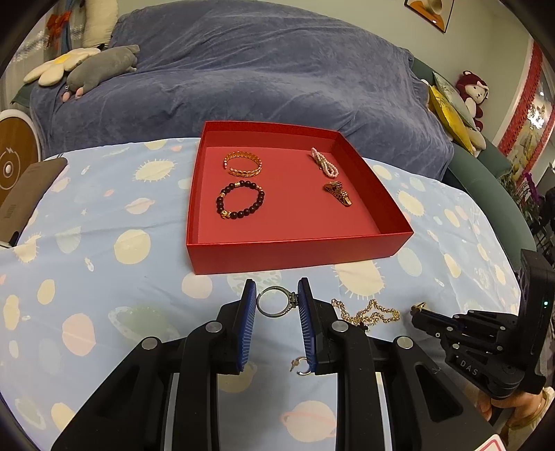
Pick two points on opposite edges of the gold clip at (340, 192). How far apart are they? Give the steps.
Real size ~ 3.9 cm
Edge pixels: (328, 182), (349, 199)
Size in the image = sqrt((349 - 328)**2 + (199 - 182)**2) = 27 px
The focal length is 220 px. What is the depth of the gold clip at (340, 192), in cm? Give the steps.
Depth = focal length * real size / size in the image = 220 * 3.9 / 27 = 31.8 cm
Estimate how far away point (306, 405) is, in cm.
13.4
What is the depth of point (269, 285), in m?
0.201
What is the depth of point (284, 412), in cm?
12.8
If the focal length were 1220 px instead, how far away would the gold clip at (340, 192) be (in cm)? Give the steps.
Depth = focal length * real size / size in the image = 1220 * 3.9 / 27 = 176.2 cm
